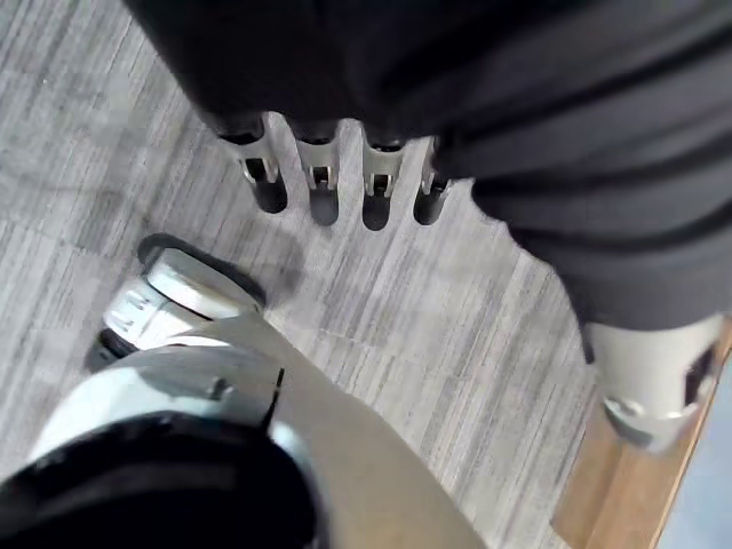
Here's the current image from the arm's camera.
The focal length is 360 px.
Query: Which one is closer up, pixel (x=572, y=467) or pixel (x=357, y=264)?
Result: pixel (x=357, y=264)
Query: Camera distance of pixel (x=122, y=427)? Measure in centimeters.
Result: 11.0 centimetres
Query: I'm checking: pixel (x=700, y=332) further than 4 centimetres from the camera?
Result: yep
Query: Compute the depth of pixel (x=86, y=124) in camera coordinates. Measure in centimeters.
Result: 48.0 centimetres
Query: Does the gap between the lens and pixel (x=200, y=415) exceed 6 centimetres?
Result: yep
Query: Depth of pixel (x=357, y=445) from the viewer? Measure in centimeters.
Result: 13.3 centimetres
Query: Between pixel (x=86, y=124) and pixel (x=700, y=332), what's the distance? Measure in centimeters.
Result: 65.3 centimetres
